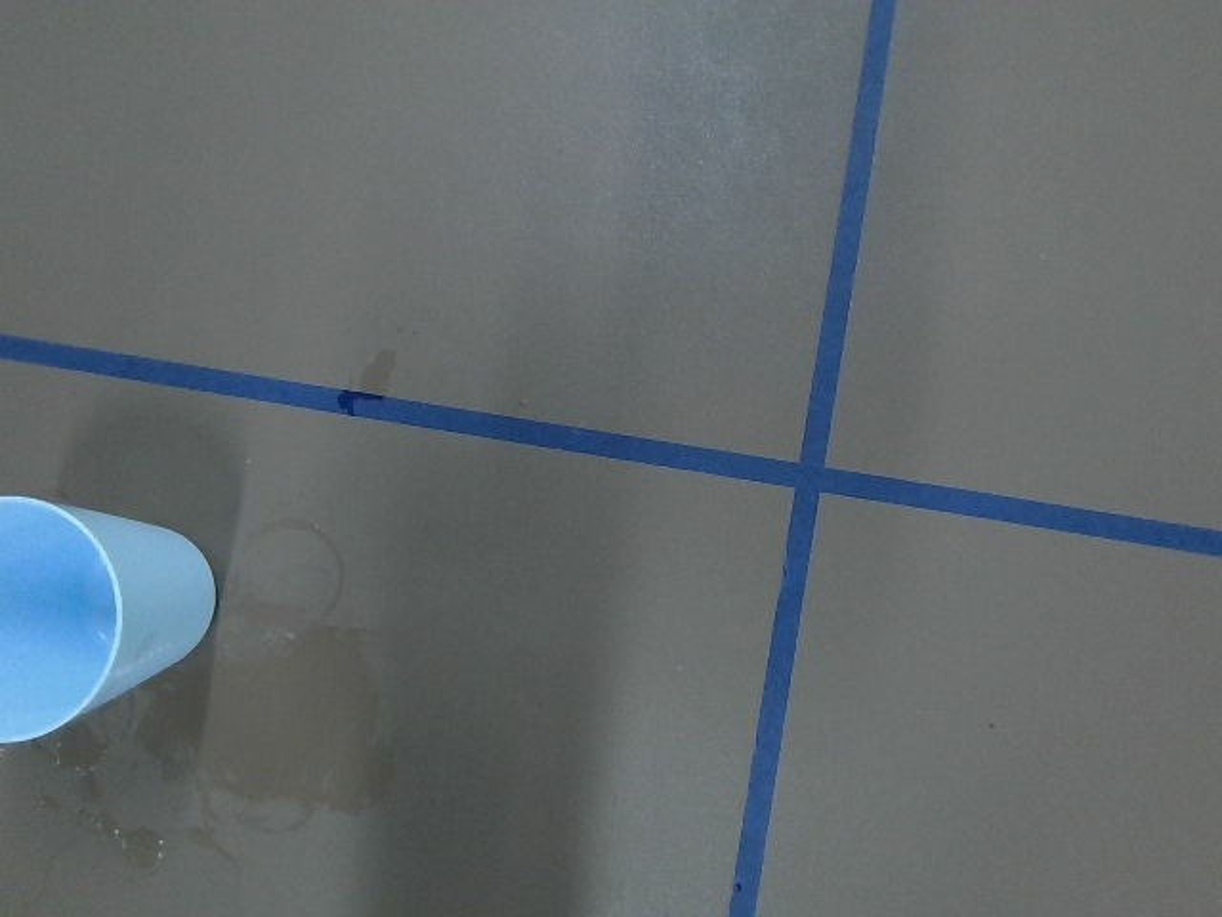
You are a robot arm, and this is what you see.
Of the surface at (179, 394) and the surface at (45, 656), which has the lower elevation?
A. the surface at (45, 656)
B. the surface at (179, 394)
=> B.
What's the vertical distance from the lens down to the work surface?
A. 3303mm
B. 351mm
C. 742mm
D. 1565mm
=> B.
